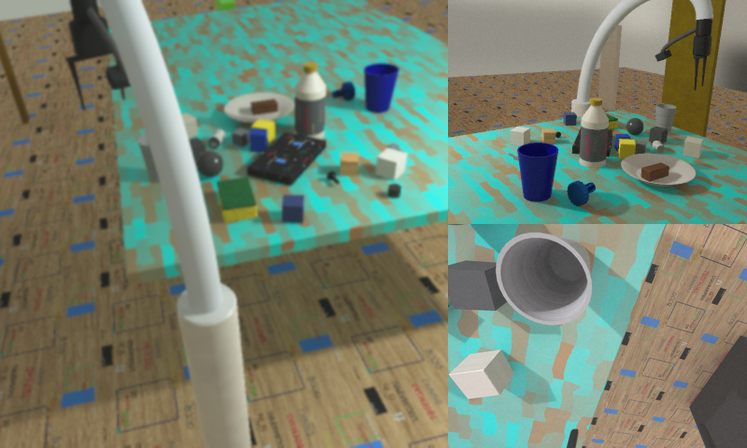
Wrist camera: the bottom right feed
Fingertips: closer than 0.3 m to the cube at [474, 286]? Return JSON.
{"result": true}
How far forward until the jaws are level with the block at [483, 374]? [meters] Return JSON.
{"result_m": 0.109}
From the camera, how far is the cup at [545, 277]? [meters] Return JSON.
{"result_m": 0.201}
The cup at [545, 277] — how much sideways and how much up or down to line up? [meters] Return JSON. Positive means left and up.
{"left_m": 0.087, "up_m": 0.077}
